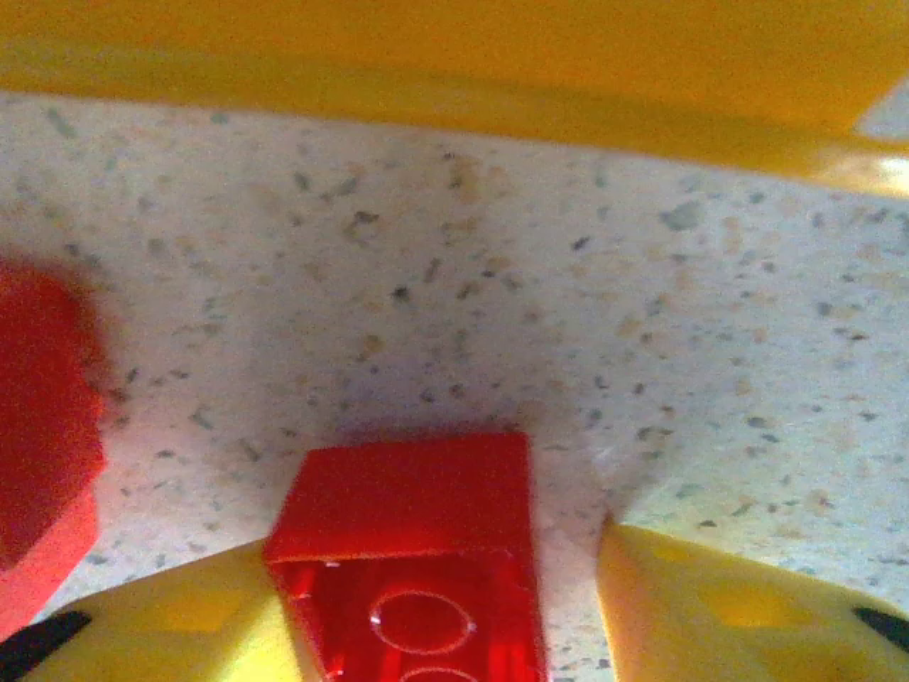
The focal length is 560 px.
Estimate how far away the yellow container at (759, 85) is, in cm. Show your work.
Actual size ≈ 8.2 cm
Edges: (124, 98), (879, 98)
Apparent size = 879 − 124 = 755 px
Depth = focal length × actual size ÷ apparent size = 560 × 8.2 ÷ 755 = 6.1 cm
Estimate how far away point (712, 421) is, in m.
0.08
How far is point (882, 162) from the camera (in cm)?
6.0
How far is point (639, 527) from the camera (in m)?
0.09
